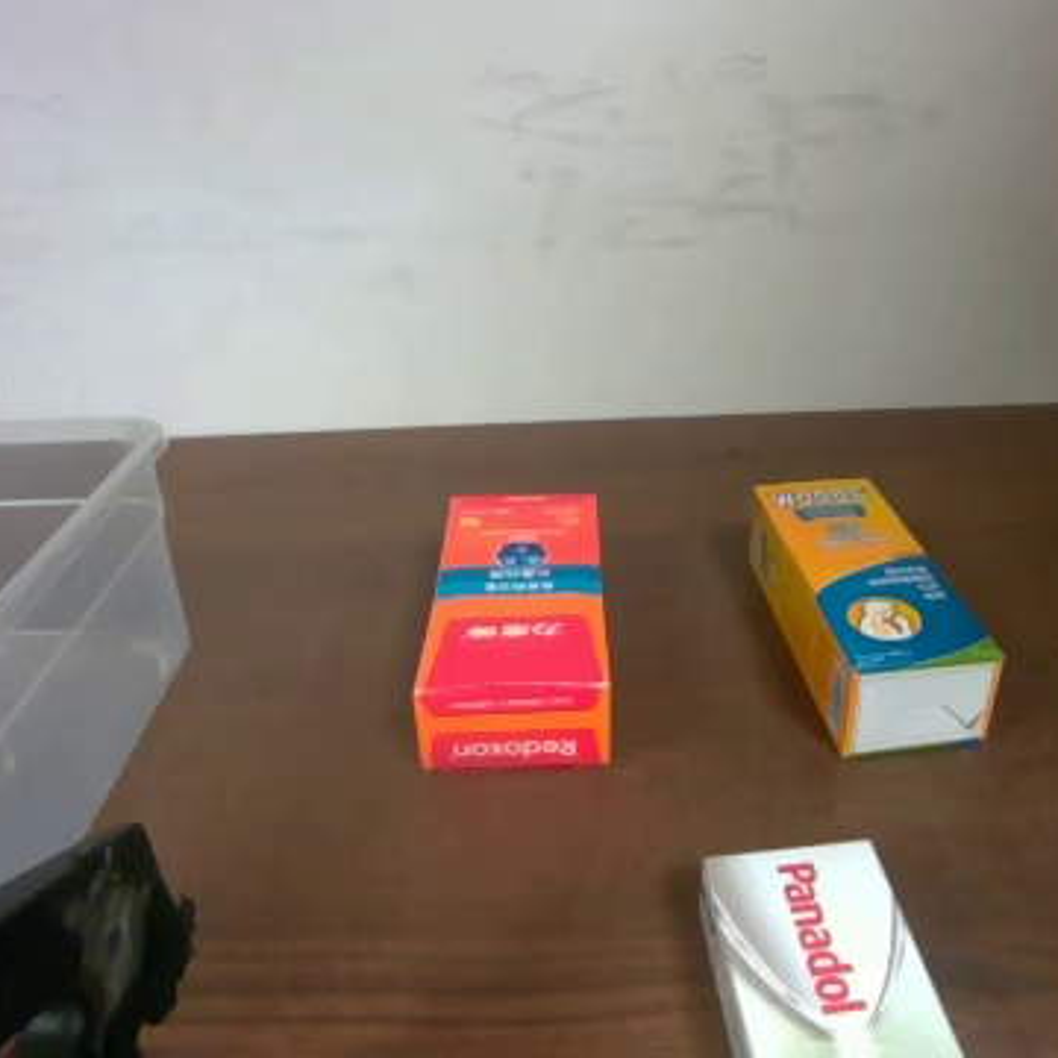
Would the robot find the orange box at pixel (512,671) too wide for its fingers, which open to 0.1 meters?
No
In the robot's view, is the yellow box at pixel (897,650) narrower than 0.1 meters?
Yes
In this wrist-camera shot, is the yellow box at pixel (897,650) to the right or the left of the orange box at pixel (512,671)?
right
